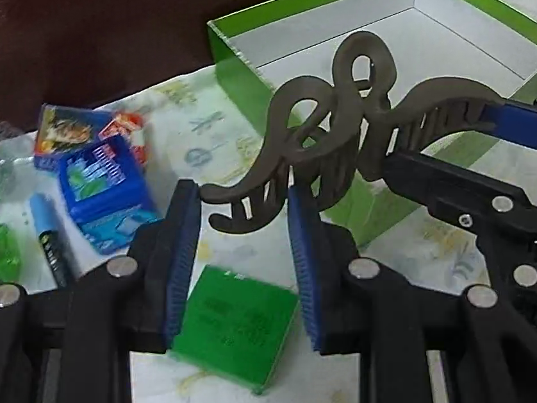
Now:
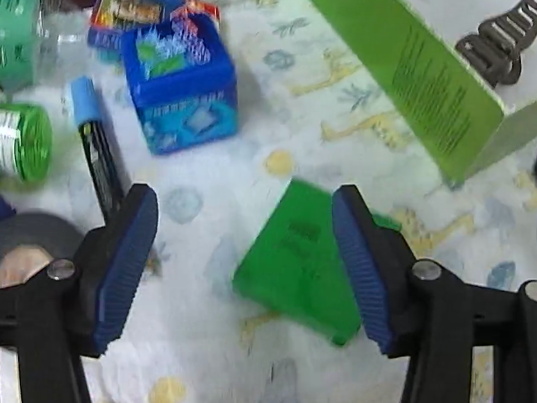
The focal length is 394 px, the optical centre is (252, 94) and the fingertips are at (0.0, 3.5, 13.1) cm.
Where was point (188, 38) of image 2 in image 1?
[107, 164]
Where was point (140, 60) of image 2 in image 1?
[72, 186]
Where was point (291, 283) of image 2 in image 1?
[212, 348]
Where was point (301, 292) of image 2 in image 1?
[221, 355]
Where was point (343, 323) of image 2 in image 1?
[257, 378]
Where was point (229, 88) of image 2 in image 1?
[146, 199]
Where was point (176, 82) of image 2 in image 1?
[102, 201]
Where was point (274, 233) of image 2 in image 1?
[194, 310]
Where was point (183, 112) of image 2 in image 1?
[112, 223]
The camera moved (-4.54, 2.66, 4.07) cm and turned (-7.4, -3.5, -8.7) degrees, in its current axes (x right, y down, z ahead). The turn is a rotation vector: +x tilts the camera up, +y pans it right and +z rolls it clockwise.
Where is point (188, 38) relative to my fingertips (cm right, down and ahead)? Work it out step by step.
Match in image 1: (107, 164)
Lens distortion: too large to triangulate
Estimated depth ≈ 19.5 cm
Right of the camera = (x - centre x) · depth / focal length = (188 - 252) · 19.5 / 394 = -3.2 cm
Down from the camera = (y - centre y) · depth / focal length = (38 - 94) · 19.5 / 394 = -2.8 cm
From the fingertips = (right, down, depth) - fingertips = (-3.2, -2.8, 19.5) - (0.0, 3.5, 13.1) = (-3.2, -6.3, 6.4) cm
Between the fingers? no
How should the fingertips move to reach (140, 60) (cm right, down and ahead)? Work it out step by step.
Match in image 1: (72, 186)
Lens distortion: too large to triangulate
Estimated depth ≈ 18.4 cm
Right of the camera ≈ -5.4 cm
Down from the camera ≈ -1.6 cm
From the fingertips = (right, down, depth) - fingertips = (-5.4, -1.6, 18.4) - (0.0, 3.5, 13.1) = (-5.4, -5.1, 5.3) cm
Between the fingers? no
